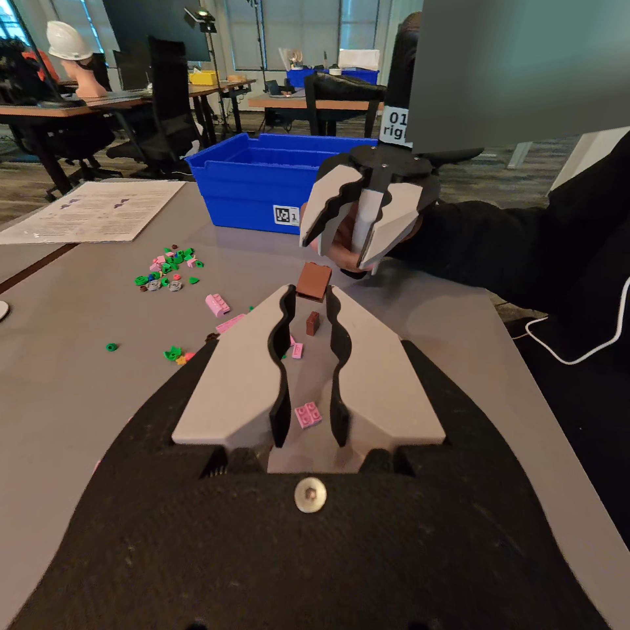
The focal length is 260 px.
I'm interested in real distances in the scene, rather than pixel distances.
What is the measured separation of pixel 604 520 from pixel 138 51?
5.46 metres

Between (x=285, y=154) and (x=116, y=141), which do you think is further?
(x=116, y=141)

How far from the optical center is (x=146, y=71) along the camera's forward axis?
10.485ft

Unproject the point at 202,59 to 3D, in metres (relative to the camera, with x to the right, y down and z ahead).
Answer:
(-1.906, -4.346, 4.497)

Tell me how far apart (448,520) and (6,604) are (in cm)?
23.0

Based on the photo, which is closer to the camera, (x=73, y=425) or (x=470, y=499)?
(x=470, y=499)

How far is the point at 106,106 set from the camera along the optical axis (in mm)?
1644

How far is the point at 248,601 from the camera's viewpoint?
0.04 metres

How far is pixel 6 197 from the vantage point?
2.36 m

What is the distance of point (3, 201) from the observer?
2285 mm

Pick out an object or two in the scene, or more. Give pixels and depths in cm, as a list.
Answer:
- blue bin [272, 180]: 36.7 cm
- grey table [85, 341]: 26.2 cm
- small brown brick [313, 283]: 14.8 cm
- paper sheet [92, 211]: 48.6 cm

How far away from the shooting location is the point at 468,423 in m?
0.07

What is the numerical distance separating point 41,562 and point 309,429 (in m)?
0.17

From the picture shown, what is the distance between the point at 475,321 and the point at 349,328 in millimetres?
247

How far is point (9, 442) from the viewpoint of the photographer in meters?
0.19

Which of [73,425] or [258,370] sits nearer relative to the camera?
[258,370]

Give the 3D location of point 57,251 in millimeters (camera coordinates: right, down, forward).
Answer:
(-376, -92, 385)

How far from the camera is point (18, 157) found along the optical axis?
3281 millimetres
